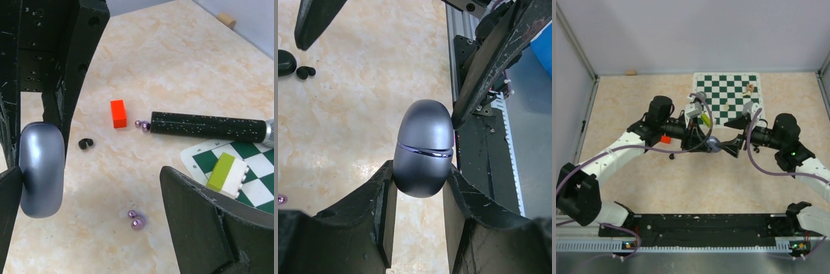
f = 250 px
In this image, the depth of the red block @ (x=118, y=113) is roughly 46.1 cm.
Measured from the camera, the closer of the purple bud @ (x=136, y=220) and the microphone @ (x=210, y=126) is the purple bud.
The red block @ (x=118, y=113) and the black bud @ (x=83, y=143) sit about 8.7 cm from each other.
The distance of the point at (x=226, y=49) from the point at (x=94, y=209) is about 49.7 cm.
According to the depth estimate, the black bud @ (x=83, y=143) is 43.5 cm from the camera.
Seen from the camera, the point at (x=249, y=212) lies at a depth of 8.9 cm.
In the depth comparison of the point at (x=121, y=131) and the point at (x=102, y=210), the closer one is the point at (x=102, y=210).
